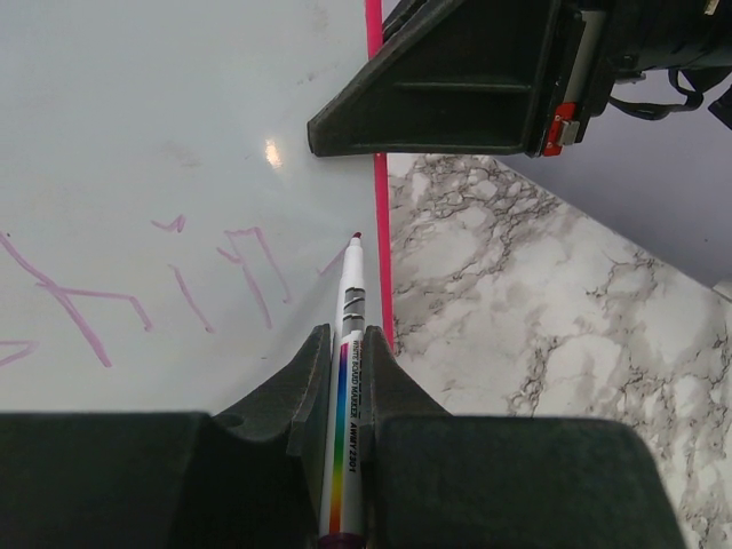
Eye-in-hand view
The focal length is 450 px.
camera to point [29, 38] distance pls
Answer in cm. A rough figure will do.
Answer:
12 centimeters.
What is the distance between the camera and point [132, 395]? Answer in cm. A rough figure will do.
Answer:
19 centimeters.
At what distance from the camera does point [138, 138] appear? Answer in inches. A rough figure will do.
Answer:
6 inches.
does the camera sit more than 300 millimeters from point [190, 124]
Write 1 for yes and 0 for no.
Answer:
0
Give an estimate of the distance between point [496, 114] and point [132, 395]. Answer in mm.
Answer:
190 millimeters.
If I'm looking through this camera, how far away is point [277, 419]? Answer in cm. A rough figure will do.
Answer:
7 centimeters.
